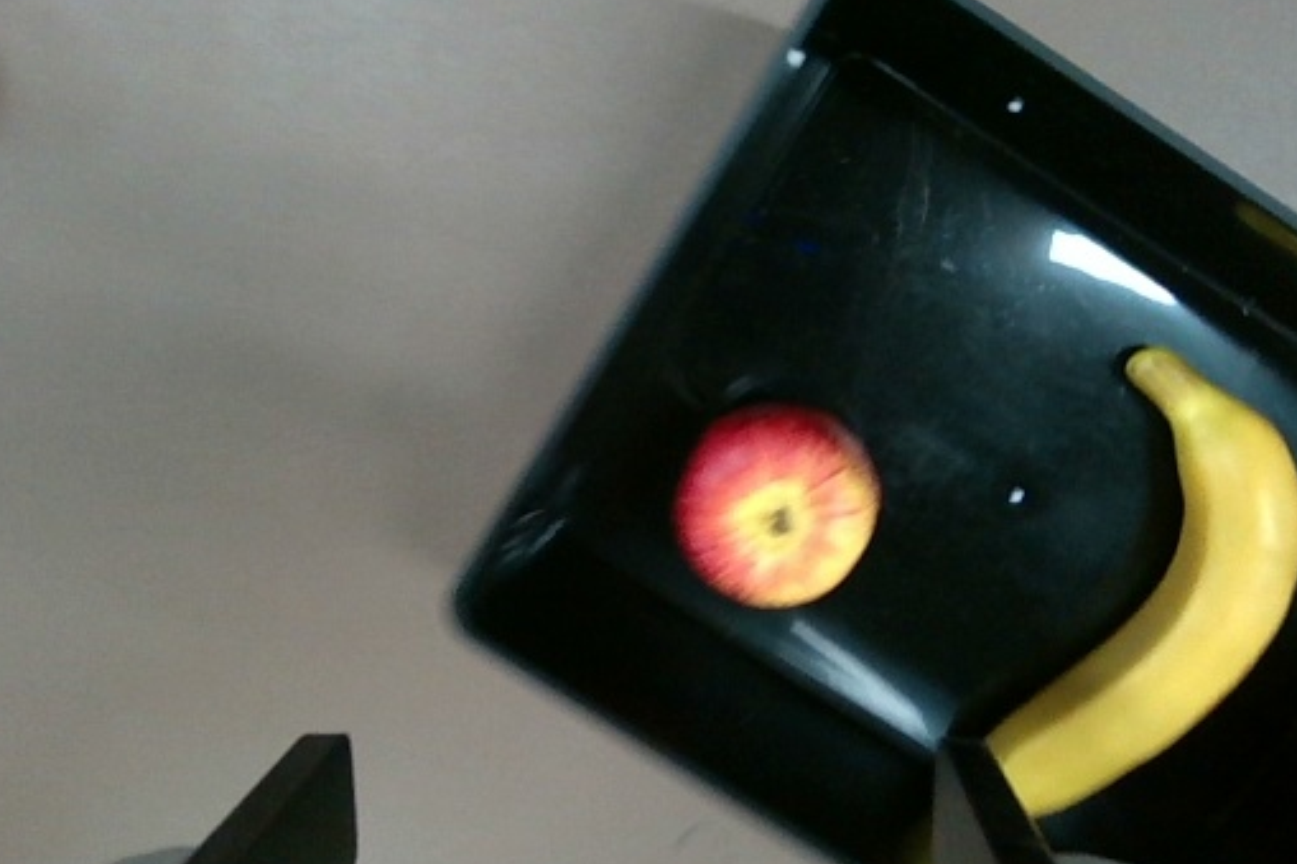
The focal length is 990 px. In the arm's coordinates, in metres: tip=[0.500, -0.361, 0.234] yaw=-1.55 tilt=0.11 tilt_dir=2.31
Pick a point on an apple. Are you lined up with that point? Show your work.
Apple: pixel (781, 482)
Going straight down, the gripper lands at: (720, 518)
Gap right in the image ≈ 0.021 m
Gap up in the image ≈ 0.012 m
Image right, in the arm's axes = (cos(yaw), sin(yaw)) = (cos(-1.55), sin(-1.55)) = (0.021, -1.000)
Image up, in the arm's axes = (-sin(yaw), cos(yaw)) = (1.000, 0.021)
Move = gap right × image right + gap up × image up = 0.021 × (0.021, -1.000) + 0.012 × (1.000, 0.021) = (0.012, -0.021) m
New position = tip + move = (0.500, -0.361) + (0.012, -0.021) = (0.512, -0.382) m
Distance to move = √(0.012² + (-0.021)²) = 0.024 m
Lined up (within 0.02 m)? 0.024 ≥ 0.02, so no
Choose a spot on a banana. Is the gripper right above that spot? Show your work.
Banana: pixel (1216, 610)
Going straight down, the gripper lands at: (720, 518)
Gap right in the image ≈ 0.174 m
Gap up in the image ≈ -0.041 m
Image right, in the arm's axes = (cos(yaw), sin(yaw)) = (cos(-1.55), sin(-1.55)) = (0.021, -1.000)
Image up, in the arm's axes = (-sin(yaw), cos(yaw)) = (1.000, 0.021)
Move = gap right × image right + gap up × image up = 0.174 × (0.021, -1.000) + (-0.041) × (1.000, 0.021) = (-0.037, -0.175) m
New position = tip + move = (0.500, -0.361) + (-0.037, -0.175) = (0.463, -0.536) m
Distance to move = √((-0.037)² + (-0.175)²) = 0.179 m
Lined up (within 0.02 m)? 0.179 ≥ 0.02, so no
